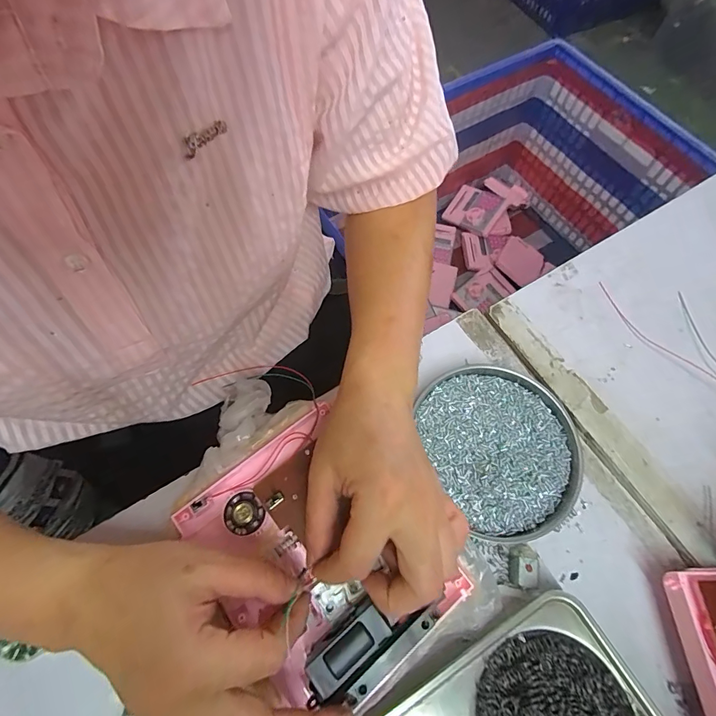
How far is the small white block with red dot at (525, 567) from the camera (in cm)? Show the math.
Edge pixels: (523, 544), (523, 589)
Physical span ~ 3.4 cm
Apparent span = 589 - 544 = 45 px
Focal length ~ 400 px
Depth = focal length * physical span / apparent span = 400 * 3.4 / 45 = 30.2 cm
